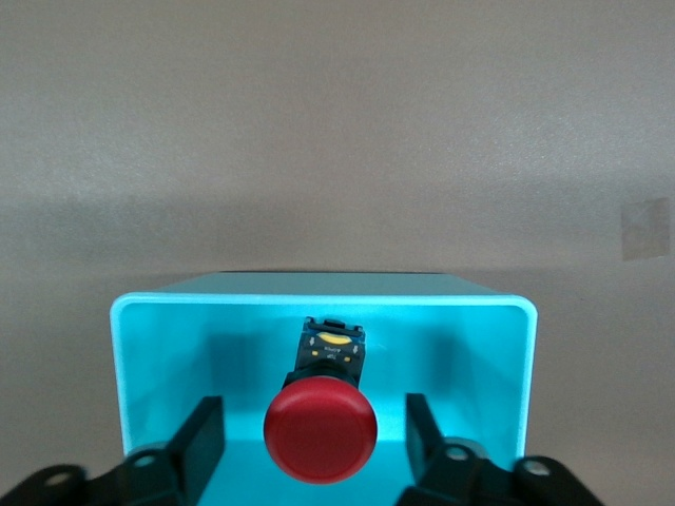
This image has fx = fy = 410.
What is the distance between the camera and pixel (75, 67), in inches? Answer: It's about 7.3 inches away.
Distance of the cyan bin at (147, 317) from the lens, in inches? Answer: 5.9 inches from the camera.
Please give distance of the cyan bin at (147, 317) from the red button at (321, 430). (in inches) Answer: Approximately 3.0 inches.
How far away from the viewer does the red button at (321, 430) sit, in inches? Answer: Maybe 5.2 inches.
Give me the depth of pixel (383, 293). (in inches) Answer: It's 5.4 inches away.
